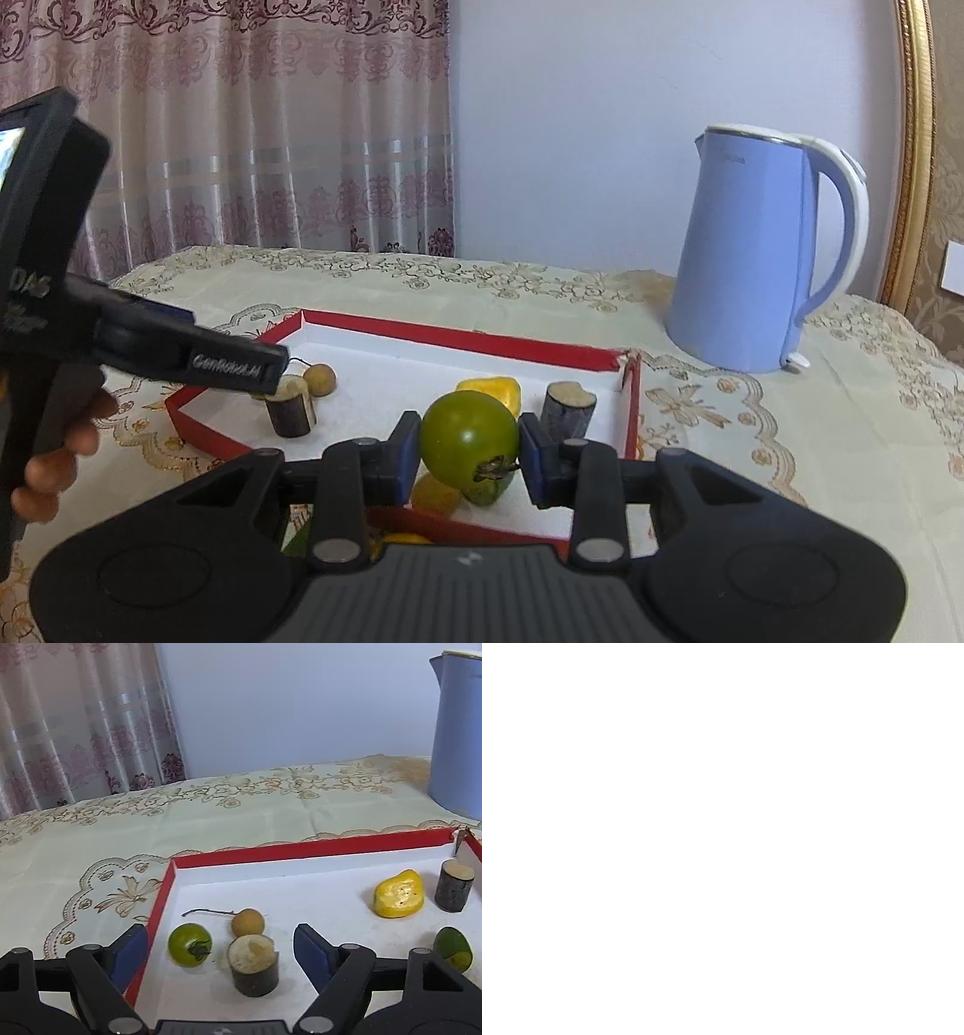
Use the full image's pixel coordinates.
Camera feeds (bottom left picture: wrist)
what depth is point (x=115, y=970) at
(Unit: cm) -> 10.0 cm
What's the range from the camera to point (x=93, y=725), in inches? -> 37.9 in
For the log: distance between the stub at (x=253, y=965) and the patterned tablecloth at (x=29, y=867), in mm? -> 386 mm
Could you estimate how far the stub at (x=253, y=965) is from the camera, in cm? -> 20.0 cm
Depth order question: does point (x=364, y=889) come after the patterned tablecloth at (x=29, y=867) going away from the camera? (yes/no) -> No
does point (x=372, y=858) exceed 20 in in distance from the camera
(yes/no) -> No
